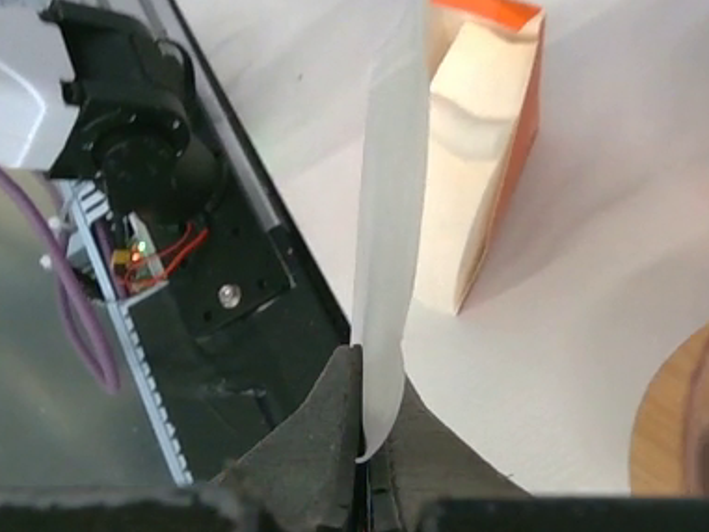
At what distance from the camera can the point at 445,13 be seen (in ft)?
1.07

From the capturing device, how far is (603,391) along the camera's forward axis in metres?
0.39

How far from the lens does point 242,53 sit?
1.680 feet

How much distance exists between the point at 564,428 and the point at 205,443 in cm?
21.1

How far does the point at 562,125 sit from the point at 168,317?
10.74 inches

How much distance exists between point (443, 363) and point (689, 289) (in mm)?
140

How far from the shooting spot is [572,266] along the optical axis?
16.07 inches

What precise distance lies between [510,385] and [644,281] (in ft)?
0.30

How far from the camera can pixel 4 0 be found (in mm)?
593

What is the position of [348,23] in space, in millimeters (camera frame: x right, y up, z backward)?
(-4, 163, -493)

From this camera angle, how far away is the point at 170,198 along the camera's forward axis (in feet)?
1.41

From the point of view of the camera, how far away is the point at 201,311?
46.0 centimetres

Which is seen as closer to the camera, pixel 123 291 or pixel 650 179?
pixel 650 179

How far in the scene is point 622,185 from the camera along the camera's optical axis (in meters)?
0.41

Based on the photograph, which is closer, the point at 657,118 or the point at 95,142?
the point at 95,142

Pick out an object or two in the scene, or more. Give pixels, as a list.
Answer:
- coffee filter (386, 201)

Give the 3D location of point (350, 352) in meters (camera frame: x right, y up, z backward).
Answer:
(-0.001, -0.016, -0.136)

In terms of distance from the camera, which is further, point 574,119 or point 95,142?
point 574,119
